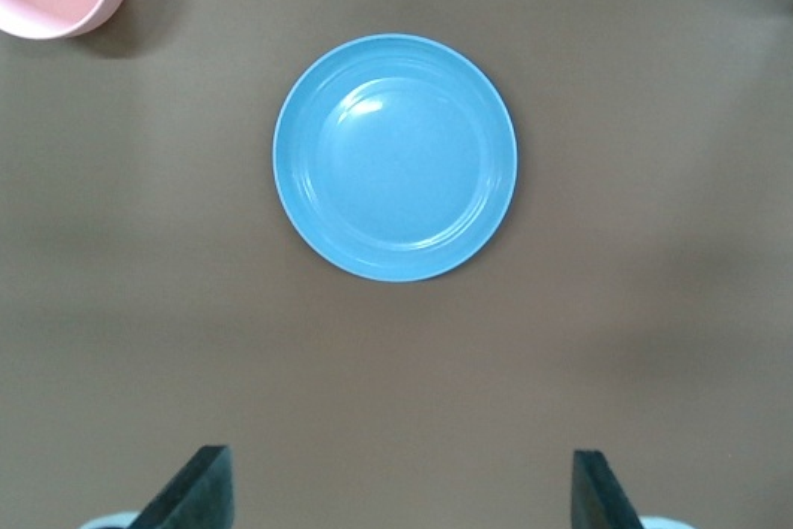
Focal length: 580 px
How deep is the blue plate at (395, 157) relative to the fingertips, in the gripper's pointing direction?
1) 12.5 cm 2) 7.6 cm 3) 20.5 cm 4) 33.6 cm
4) 33.6 cm
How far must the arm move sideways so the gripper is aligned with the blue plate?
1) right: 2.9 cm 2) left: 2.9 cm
2) left: 2.9 cm
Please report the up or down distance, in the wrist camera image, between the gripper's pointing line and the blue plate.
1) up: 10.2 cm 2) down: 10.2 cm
1) up: 10.2 cm
